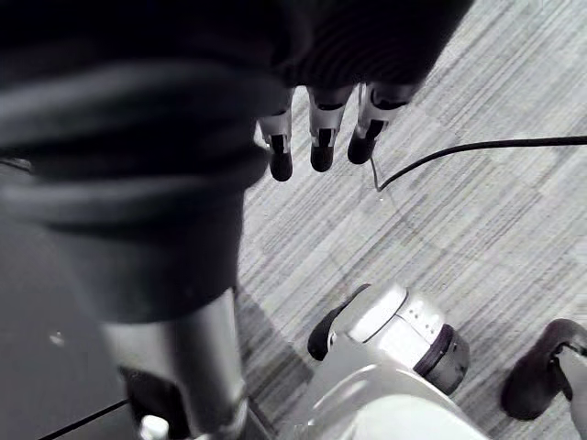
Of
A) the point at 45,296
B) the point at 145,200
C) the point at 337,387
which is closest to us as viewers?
the point at 145,200

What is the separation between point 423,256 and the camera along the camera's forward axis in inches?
22.45

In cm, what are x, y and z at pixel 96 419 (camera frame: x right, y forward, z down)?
(-15.8, 22.8, 15.7)

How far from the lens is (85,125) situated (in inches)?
1.73

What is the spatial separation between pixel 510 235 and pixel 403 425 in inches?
21.69

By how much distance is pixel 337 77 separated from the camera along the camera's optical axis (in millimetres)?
67

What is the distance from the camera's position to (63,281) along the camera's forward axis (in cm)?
31.6

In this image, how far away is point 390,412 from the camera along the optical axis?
0.455 feet

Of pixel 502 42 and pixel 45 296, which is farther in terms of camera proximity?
pixel 502 42

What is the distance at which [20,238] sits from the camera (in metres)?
0.318

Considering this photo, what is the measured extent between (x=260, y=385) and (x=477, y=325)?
0.467 metres

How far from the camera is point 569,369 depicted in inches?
16.43

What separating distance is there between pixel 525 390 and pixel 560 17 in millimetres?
729

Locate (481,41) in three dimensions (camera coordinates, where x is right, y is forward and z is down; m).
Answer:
(0.411, 0.586, -0.400)

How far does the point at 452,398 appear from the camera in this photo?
525 millimetres

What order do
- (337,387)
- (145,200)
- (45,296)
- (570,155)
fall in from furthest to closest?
(570,155) → (45,296) → (337,387) → (145,200)

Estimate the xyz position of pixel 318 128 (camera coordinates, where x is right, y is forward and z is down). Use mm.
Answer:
(17, 153, -56)

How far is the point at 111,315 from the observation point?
0.062m

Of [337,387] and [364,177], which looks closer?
[337,387]

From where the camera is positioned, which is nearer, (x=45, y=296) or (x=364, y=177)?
(x=45, y=296)

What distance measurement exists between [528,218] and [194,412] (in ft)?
2.181
